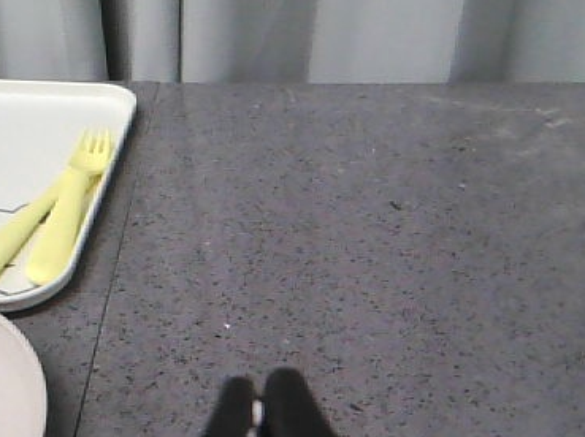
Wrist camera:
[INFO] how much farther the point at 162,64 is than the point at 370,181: 122 millimeters
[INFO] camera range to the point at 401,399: 363 millimeters
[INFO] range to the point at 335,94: 644 millimeters
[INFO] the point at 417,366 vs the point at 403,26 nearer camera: the point at 417,366
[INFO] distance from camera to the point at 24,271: 420 millimeters
